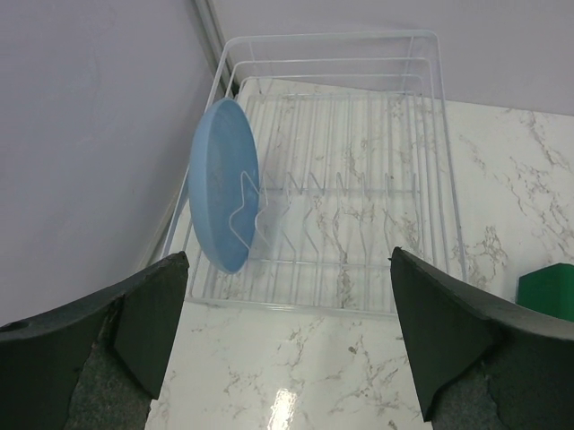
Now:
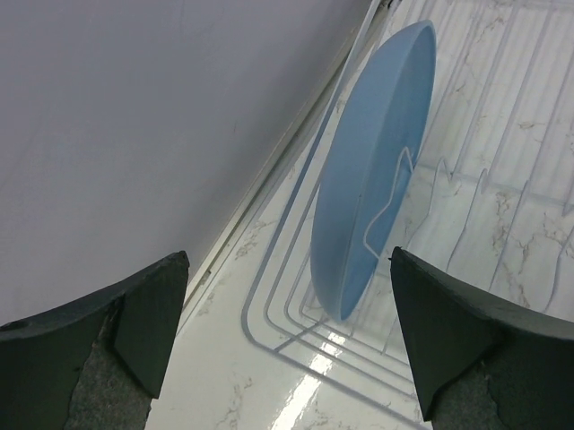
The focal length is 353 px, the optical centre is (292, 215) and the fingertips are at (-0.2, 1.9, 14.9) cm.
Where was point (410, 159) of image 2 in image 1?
[251, 180]
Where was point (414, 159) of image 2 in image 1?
[257, 184]
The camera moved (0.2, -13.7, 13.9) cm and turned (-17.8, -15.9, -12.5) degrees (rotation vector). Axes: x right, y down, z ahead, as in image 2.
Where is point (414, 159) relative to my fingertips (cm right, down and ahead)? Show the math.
Match in image 1: (257, 184)
Lens distortion: small
With the camera's turn undone = (257, 184) rotated by (17.8, 15.9, 12.5) degrees = (378, 69)
Shift in y = 69 - 159 = -90 px
Pixels from centre = 69 - 215 = -146 px
Depth = (focal length × move down - pixels from centre × move ahead) / shift = (353 × (-13.7) - (-146) × 13.9) / (-90) = (-4836.1 - (-2029.4)) / (-90) = -2806.7 / (-90) = 31.2 cm
Right of the camera ≈ 10.9 cm
Down from the camera ≈ -5.1 cm
From the fingertips = (right, down, depth) - fingertips = (10.9, -5.1, 31.2) - (-0.2, 1.9, 14.9) = (11.1, -7.0, 16.3) cm
Would closing now pinch that exact spot? no
